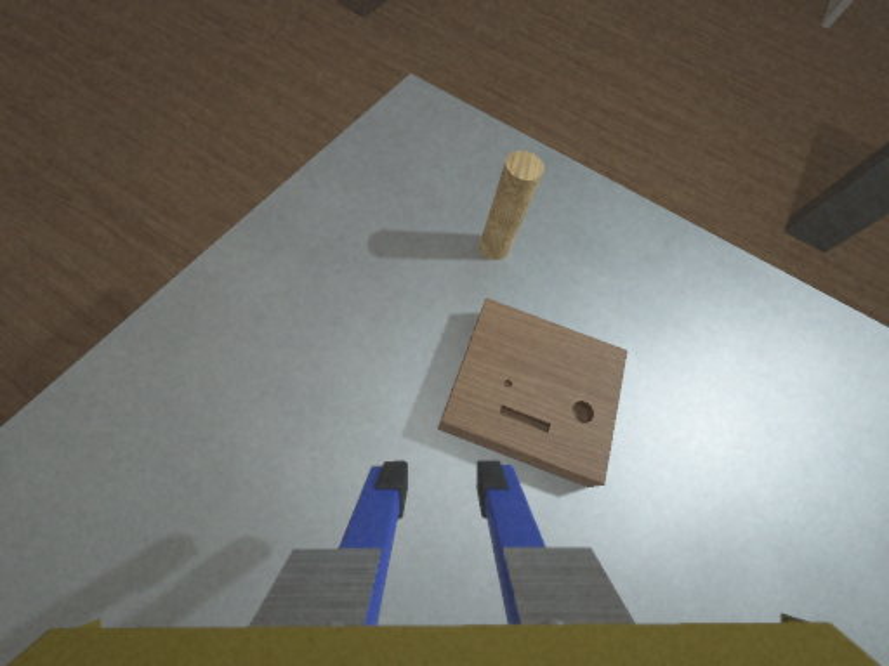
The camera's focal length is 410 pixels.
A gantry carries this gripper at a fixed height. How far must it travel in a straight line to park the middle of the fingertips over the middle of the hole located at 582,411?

~11.1 cm

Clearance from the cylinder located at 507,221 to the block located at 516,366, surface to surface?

~5.1 cm

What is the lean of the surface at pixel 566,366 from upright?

~90°

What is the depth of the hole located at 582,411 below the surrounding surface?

~0.9 cm

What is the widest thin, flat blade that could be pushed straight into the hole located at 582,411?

~1.5 cm

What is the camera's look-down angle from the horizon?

~65°

